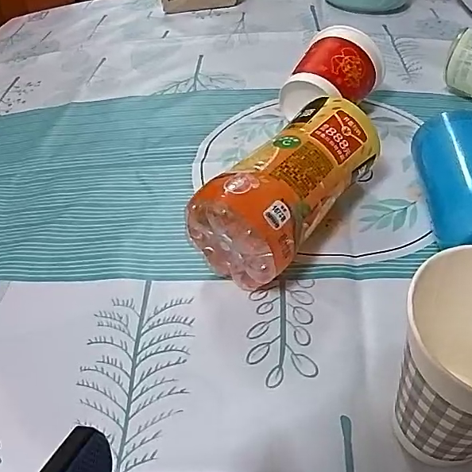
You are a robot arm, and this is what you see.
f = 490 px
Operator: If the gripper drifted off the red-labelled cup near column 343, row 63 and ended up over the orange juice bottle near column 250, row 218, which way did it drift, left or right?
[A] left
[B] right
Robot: A
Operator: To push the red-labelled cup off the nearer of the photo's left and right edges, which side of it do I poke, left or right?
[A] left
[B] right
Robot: A
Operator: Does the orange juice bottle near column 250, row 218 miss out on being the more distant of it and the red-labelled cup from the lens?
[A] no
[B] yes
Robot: B
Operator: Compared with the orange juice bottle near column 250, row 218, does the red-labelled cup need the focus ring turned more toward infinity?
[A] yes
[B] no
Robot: A
